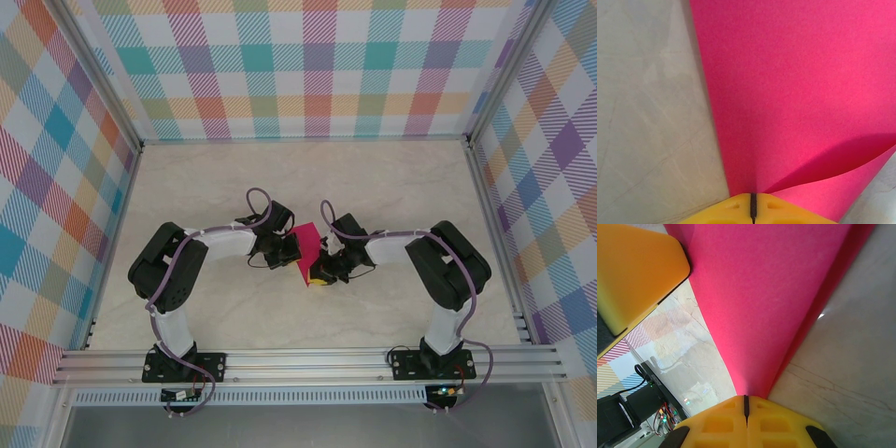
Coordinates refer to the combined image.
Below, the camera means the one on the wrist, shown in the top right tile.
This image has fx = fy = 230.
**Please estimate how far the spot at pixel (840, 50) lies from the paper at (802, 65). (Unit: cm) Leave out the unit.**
1.8

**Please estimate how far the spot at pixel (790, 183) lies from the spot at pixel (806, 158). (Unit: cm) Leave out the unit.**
1.3

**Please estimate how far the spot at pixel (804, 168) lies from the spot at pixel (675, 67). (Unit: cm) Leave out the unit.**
6.9

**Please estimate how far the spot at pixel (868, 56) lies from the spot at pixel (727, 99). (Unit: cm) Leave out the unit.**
6.5

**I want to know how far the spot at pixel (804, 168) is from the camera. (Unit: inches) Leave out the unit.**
3.9

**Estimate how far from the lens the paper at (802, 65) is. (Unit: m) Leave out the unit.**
0.081

